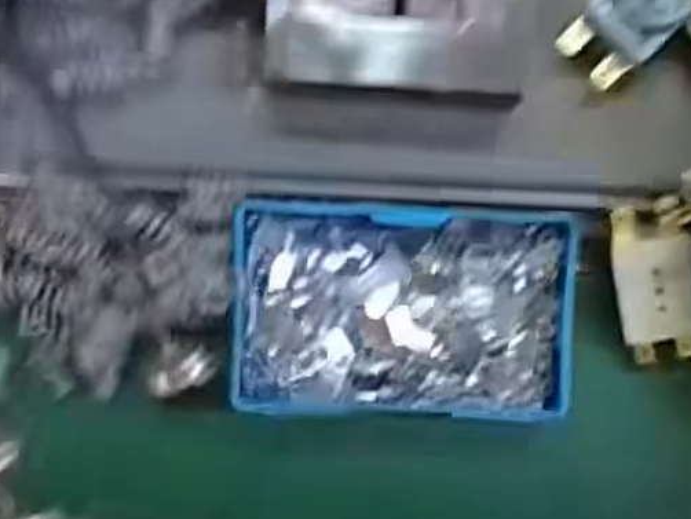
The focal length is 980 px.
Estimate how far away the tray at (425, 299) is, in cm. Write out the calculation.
Edges: (232, 305), (572, 319)
Physical size: about 11.8 cm
Size in pixels = sqrt((572 - 232)^2 + (319 - 305)^2) = 340 px
Depth = focal length * physical size / size in pixels = 980 * 11.8 / 340 = 34.0 cm
